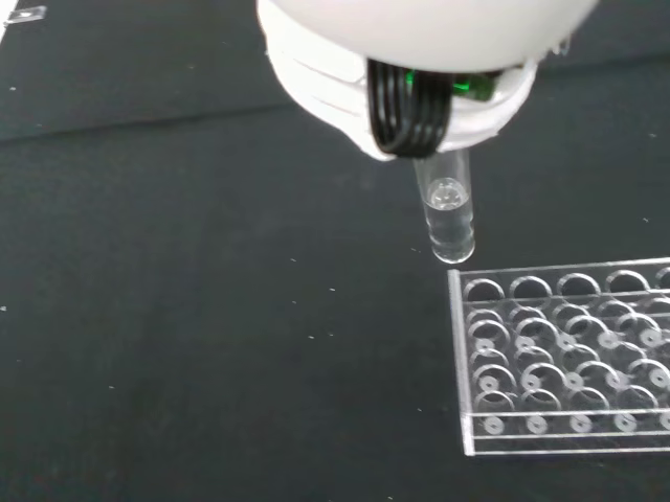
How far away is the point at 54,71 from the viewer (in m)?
0.621

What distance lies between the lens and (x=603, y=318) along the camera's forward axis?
39.6 cm

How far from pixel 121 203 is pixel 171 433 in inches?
7.93

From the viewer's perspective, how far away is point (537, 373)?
0.384 m

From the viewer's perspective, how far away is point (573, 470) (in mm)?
355

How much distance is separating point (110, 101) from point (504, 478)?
1.501 ft

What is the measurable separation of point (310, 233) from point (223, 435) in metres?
0.155

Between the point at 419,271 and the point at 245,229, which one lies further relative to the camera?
the point at 245,229

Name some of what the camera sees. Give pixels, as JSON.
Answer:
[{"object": "tube", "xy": [448, 217]}]

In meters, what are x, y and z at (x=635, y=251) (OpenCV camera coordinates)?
(0.193, 0.000, 0.417)

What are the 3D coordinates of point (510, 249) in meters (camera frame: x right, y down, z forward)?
(0.117, -0.002, 0.434)

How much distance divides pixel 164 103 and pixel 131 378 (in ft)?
0.849

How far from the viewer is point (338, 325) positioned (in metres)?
0.426

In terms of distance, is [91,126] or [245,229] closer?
[245,229]

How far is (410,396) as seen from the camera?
39.3 centimetres

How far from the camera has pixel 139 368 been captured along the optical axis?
436 millimetres

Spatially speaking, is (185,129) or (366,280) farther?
(185,129)

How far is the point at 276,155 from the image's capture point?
1.694ft
